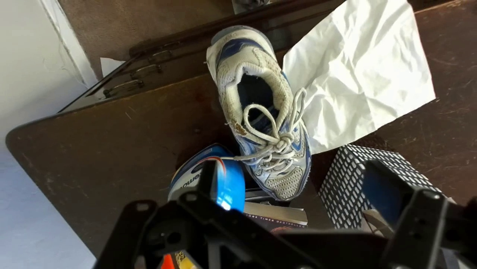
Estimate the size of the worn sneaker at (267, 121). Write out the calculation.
Real size ≈ 25.4 cm
Opposite edges: (242, 26), (289, 199)
Apparent size = sqrt((289 - 242)^2 + (199 - 26)^2) = 179 px
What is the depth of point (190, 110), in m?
0.41
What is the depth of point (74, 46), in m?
1.06
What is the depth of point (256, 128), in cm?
32.1
